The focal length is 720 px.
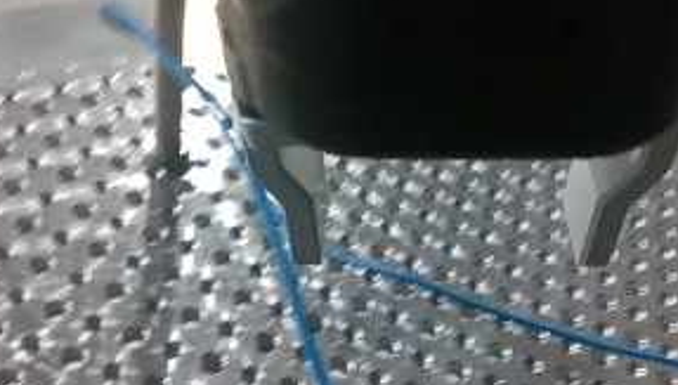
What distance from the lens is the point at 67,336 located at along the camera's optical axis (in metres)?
0.252

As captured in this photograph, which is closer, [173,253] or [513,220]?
[173,253]

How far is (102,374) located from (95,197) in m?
0.078

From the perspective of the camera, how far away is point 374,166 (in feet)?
1.087

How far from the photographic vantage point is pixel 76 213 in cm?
28.6

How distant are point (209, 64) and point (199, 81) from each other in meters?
0.014

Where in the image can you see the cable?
[291, 296]

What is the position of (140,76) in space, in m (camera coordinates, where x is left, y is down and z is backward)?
(0.092, -0.054, -0.344)

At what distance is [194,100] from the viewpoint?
34.0 centimetres

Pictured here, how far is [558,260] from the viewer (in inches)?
12.30

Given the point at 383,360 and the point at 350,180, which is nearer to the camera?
the point at 383,360

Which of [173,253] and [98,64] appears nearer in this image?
[173,253]

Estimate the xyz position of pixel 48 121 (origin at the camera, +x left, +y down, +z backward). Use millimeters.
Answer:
(122, -30, -315)

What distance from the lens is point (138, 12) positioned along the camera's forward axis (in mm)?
377

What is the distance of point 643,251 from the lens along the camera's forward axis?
0.325 m

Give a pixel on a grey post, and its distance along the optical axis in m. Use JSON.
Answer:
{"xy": [171, 36], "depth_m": 0.273}

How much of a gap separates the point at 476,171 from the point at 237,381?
15.6 cm

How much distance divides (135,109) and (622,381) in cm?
23.7

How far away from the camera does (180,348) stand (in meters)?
0.255
